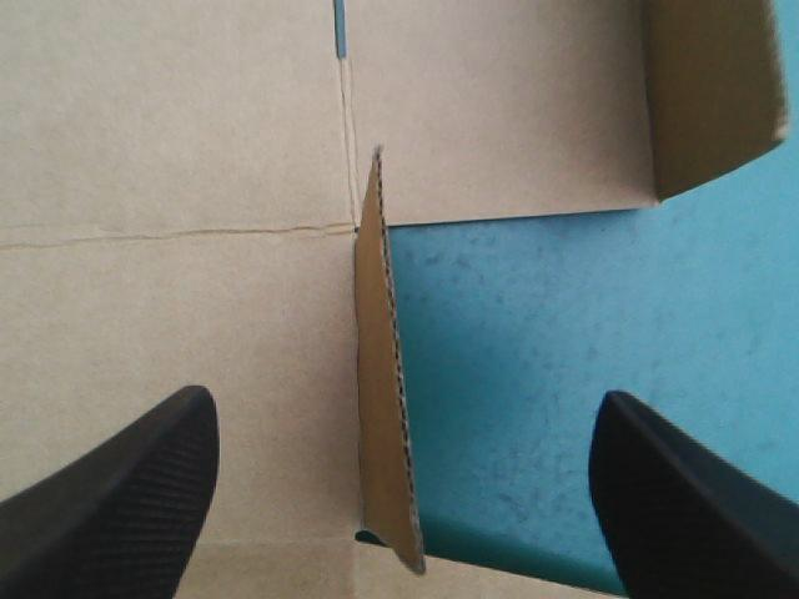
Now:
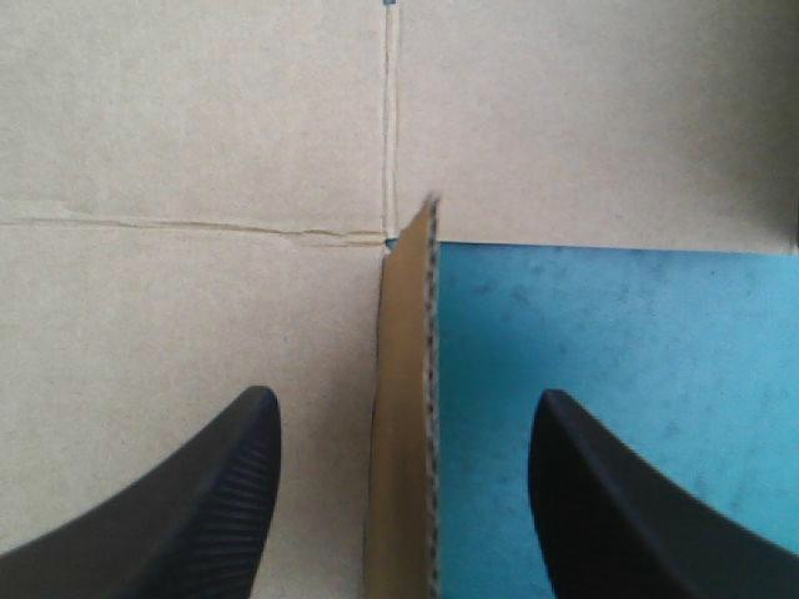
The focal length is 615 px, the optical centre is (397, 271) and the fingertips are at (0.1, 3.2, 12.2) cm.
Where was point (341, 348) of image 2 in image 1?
[327, 314]
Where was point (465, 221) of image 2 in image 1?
[413, 208]
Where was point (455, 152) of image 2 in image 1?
[400, 158]
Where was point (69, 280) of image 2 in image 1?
[106, 284]
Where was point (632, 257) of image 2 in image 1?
[542, 224]
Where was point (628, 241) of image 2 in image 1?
[536, 210]
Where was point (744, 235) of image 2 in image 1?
[618, 197]
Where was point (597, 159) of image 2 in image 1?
[504, 151]
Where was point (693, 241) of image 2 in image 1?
[582, 205]
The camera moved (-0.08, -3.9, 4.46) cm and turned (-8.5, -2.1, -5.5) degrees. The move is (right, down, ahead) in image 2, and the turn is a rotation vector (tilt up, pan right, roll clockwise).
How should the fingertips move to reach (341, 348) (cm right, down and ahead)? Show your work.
Match in image 1: (327, 314)
Lens distortion: small
Without the rotation = (327, 314) rotated by (8.5, 2.1, 5.5) degrees = (350, 217)
Parallax in y = 217 - 348 = -131 px
Pixels from centre = 217 - 271 = -54 px
Depth = (focal length * move down - pixels from centre * move ahead) / parallax = (615 * (-3.9) - (-54) * 4.46) / (-131) = (-2398.5 - (-240.84)) / (-131) = -2157.66 / (-131) = 16.5 cm
Right of the camera = (x - centre x) * depth / focal length = (341 - 397) * 16.5 / 615 = -1.5 cm
Down from the camera = (y - centre y) * depth / focal length = (348 - 271) * 16.5 / 615 = 2.1 cm
Offset = (right, down, depth) - fingertips = (-1.5, 2.1, 16.5) - (0.1, 3.2, 12.2) = (-1.6, -1.1, 4.3) cm
Between the fingers? no
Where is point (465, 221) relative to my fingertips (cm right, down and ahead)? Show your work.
Match in image 1: (413, 208)
Lens distortion: small
Without the rotation = (413, 208) rotated by (8.5, 2.1, 5.5) degrees = (447, 117)
Parallax in y = 117 - 221 = -104 px
Pixels from centre = 117 - 271 = -154 px
Depth = (focal length * move down - pixels from centre * move ahead) / parallax = (615 * (-3.9) - (-154) * 4.46) / (-104) = (-2398.5 - (-686.84)) / (-104) = -1711.66 / (-104) = 16.5 cm
Right of the camera = (x - centre x) * depth / focal length = (465 - 397) * 16.5 / 615 = 1.8 cm
Down from the camera = (y - centre y) * depth / focal length = (221 - 271) * 16.5 / 615 = -1.3 cm
Offset = (right, down, depth) - fingertips = (1.8, -1.3, 16.5) - (0.1, 3.2, 12.2) = (1.7, -4.5, 4.3) cm
Between the fingers? no
